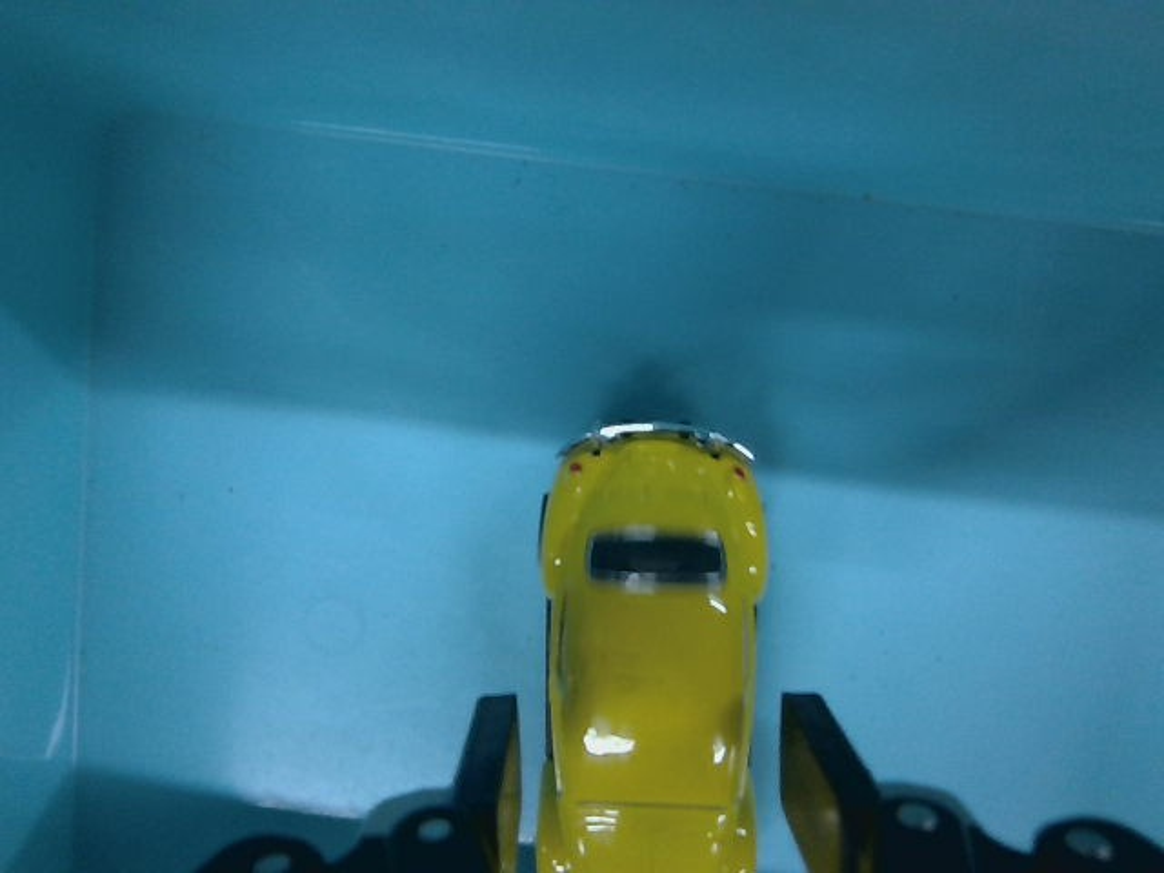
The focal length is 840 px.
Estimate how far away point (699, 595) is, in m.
0.155
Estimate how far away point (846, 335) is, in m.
0.184
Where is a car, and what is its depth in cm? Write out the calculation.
Pixel: (652, 550)
Edges: (545, 647), (755, 648)
Apparent size = sqrt((755 - 545)**2 + (648 - 647)**2) = 210 px
Real size ~ 4.0 cm
Depth = focal length * real size / apparent size = 840 * 4.0 / 210 = 16.0 cm
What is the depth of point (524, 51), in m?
0.143
